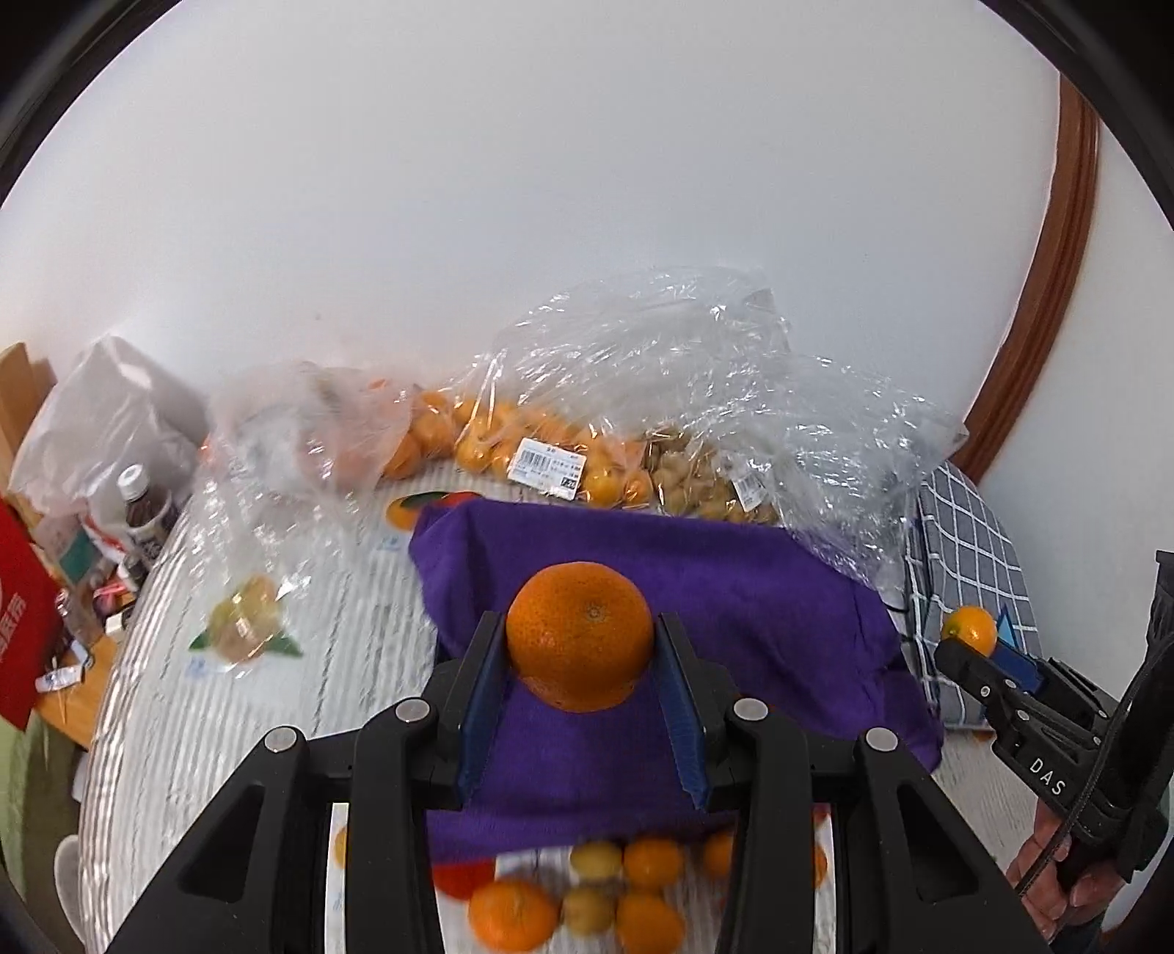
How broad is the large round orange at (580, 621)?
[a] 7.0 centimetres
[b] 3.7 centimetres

b

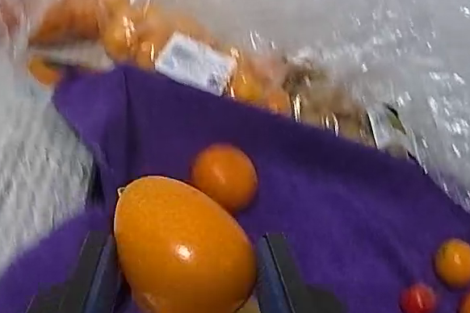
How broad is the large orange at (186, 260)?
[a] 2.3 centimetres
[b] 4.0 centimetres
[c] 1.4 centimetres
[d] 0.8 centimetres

b

